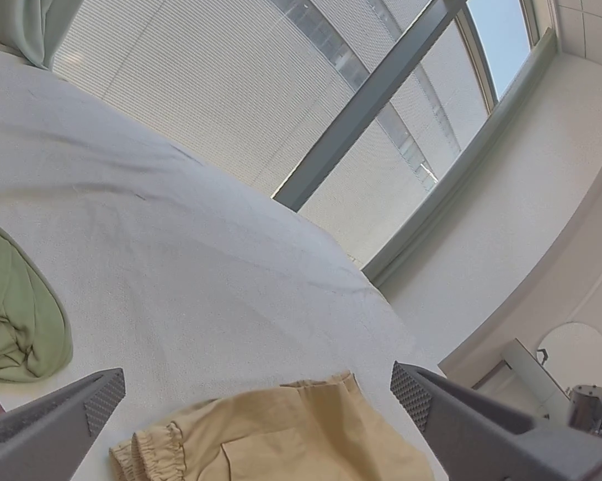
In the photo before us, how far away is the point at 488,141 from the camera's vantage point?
189.1cm

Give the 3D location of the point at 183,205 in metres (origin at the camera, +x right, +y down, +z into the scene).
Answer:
(-0.261, -0.078, 0.600)

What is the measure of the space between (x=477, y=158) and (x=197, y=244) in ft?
7.02

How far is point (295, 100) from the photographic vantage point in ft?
4.38

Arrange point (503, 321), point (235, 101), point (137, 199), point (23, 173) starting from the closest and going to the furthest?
point (23, 173) < point (137, 199) < point (235, 101) < point (503, 321)

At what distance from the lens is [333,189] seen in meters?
1.69

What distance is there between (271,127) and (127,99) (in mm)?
697

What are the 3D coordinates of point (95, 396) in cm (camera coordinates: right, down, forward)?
(-5.7, 4.6, 6.3)

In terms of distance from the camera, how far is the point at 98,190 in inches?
15.43

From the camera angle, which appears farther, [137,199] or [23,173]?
[137,199]

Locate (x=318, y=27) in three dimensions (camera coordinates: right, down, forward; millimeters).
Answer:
(113, -991, 1151)

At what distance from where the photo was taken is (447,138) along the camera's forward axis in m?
1.94

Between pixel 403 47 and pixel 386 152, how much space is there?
24.53 inches

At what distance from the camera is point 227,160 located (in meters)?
1.36

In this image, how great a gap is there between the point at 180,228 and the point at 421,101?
1717mm

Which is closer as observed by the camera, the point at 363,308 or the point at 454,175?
the point at 363,308

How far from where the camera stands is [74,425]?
0.169 feet

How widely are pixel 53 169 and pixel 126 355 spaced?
1.059 ft

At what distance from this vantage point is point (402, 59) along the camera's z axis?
4.420ft

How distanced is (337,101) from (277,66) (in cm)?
40.8

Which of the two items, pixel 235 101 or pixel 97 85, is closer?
pixel 97 85

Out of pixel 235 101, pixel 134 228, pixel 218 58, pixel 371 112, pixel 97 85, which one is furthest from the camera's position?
pixel 371 112

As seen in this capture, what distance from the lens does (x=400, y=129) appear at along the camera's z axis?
1.68m
